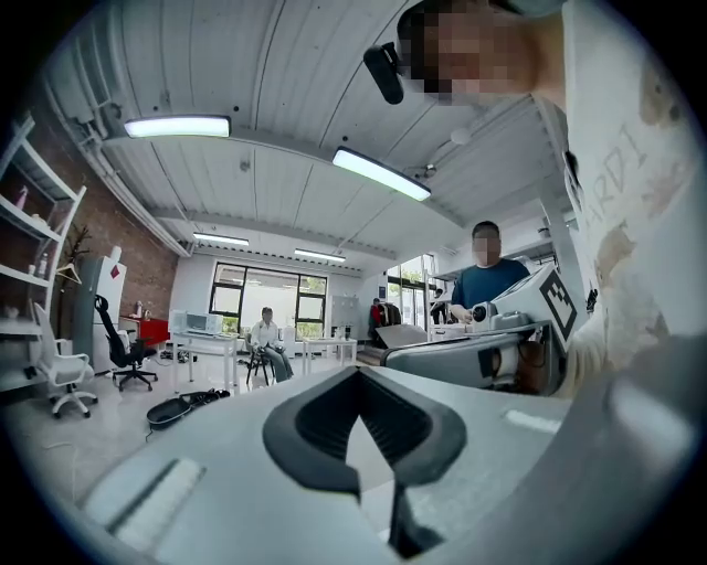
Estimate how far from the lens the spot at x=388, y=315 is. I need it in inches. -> The spot at x=388, y=315 is at a depth of 226.4 in.
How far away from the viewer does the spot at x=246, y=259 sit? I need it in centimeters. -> The distance between the lens and the spot at x=246, y=259 is 448.3 cm.
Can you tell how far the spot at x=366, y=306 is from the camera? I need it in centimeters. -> Looking through the camera, the spot at x=366, y=306 is about 589.0 cm away.
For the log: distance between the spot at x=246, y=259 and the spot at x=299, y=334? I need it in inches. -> The segment joining the spot at x=246, y=259 and the spot at x=299, y=334 has a length of 111.1 in.
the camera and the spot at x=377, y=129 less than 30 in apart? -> No
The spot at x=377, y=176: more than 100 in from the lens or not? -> No
